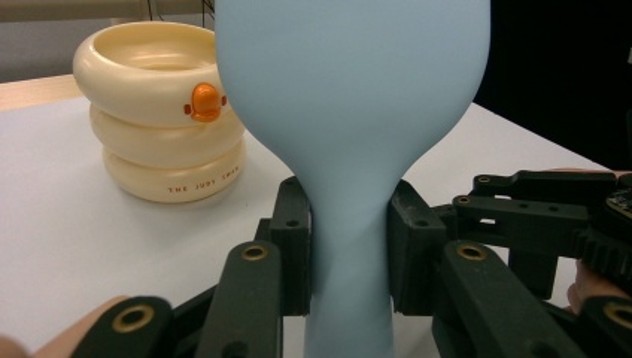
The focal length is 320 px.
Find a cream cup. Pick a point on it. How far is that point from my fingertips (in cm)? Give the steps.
Where the fingertips would meet: pixel (343, 200), depth ≈ 11.4 cm
Cream cup: pixel (160, 112), depth ≈ 18.1 cm
Ahead = object depth − fingertip depth = 18.1 − 11.4 = 6.7 cm
Right of the fingertips ≈ -9.7 cm
Down from the fingertips ≈ -4.5 cm
Total distance = √(ahead² + right² + down²) = √(6.7² + (-9.7)² + (-4.5)²) = 12.6 cm
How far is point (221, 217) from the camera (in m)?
0.238
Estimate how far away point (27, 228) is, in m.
0.204
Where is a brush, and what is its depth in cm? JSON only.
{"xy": [351, 112], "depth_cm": 7.9}
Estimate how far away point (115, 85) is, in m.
0.175
